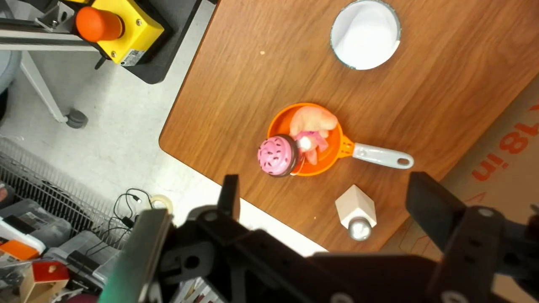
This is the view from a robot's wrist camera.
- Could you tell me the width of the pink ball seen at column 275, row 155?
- 4.4 centimeters
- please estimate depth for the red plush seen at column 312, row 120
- 33.7 centimeters
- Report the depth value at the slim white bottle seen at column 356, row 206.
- 35.0 centimeters
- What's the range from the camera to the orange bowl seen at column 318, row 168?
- 37.3 centimeters
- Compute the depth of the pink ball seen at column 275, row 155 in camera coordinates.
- 32.9 centimeters
